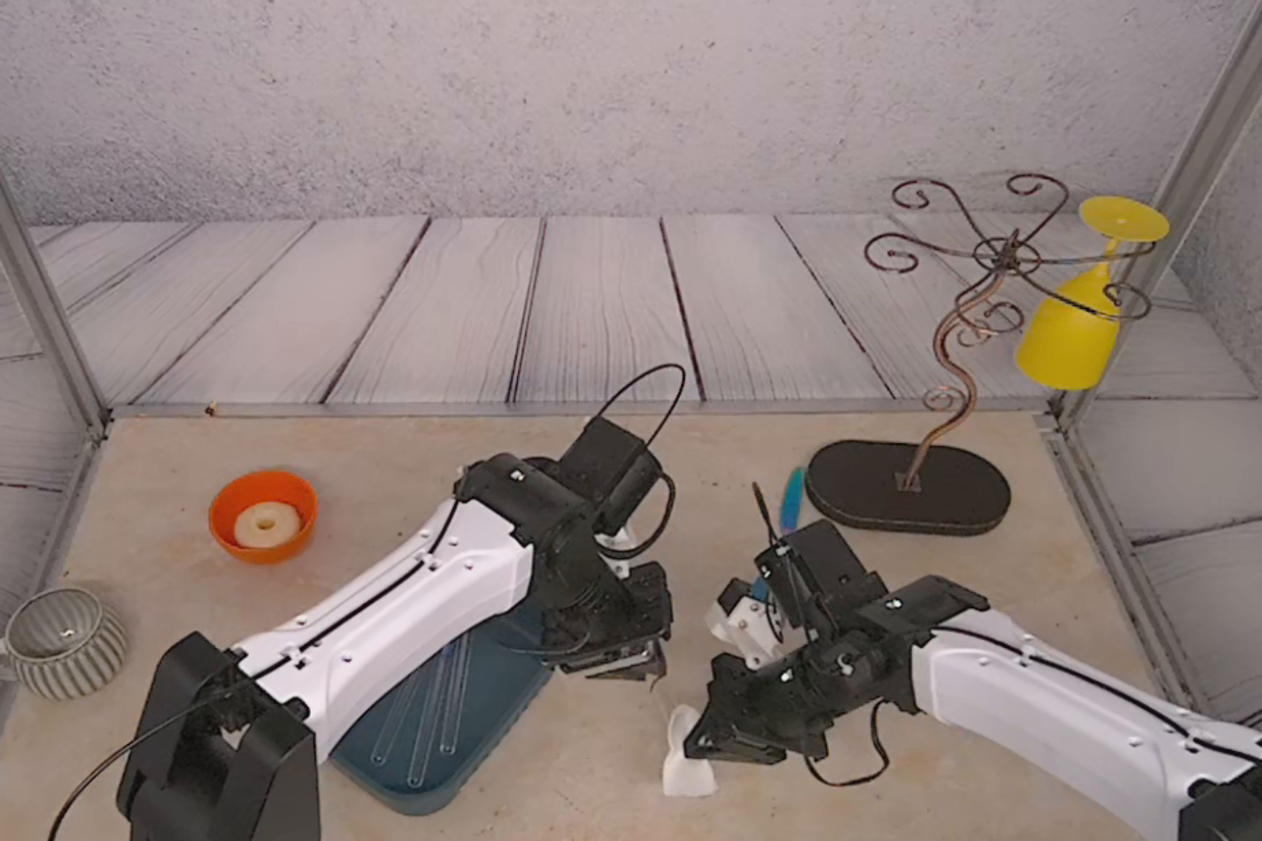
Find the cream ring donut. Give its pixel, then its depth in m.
(259, 524), 1.077 m
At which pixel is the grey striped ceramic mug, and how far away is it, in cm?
(40, 648), 100.8 cm
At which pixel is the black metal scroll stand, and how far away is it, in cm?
(933, 488), 112.9 cm
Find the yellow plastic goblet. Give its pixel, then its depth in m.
(1069, 339), 0.988 m
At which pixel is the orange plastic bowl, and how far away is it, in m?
(261, 516), 1.086 m
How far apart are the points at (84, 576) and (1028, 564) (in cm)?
99.8
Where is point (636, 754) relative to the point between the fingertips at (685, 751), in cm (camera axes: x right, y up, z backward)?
-2.9, -3.0, -10.5
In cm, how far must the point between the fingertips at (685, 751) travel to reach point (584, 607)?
20.3
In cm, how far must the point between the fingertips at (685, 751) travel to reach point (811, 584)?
20.9
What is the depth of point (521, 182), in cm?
105.3
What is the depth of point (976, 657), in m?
0.588
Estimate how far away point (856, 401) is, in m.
1.266
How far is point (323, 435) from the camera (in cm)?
122.4
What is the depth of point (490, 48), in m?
0.951
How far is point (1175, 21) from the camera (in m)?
0.924
